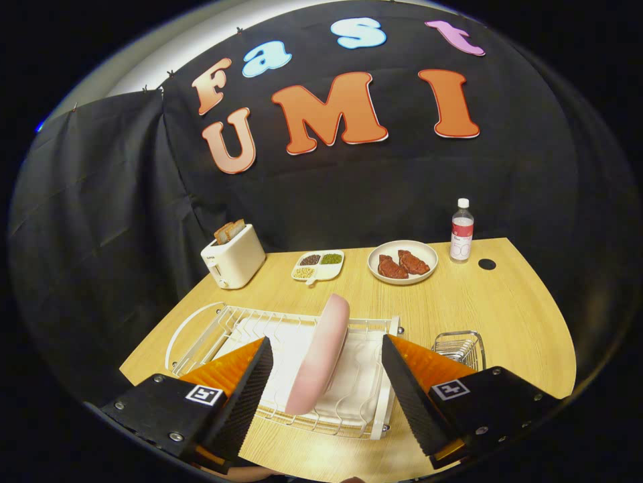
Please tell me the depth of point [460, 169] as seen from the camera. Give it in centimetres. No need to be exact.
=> 53
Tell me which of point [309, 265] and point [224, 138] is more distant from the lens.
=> point [224, 138]
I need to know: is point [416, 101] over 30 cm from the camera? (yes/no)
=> Yes.
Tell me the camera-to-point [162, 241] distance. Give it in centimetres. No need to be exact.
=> 82
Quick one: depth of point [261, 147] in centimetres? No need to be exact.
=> 72
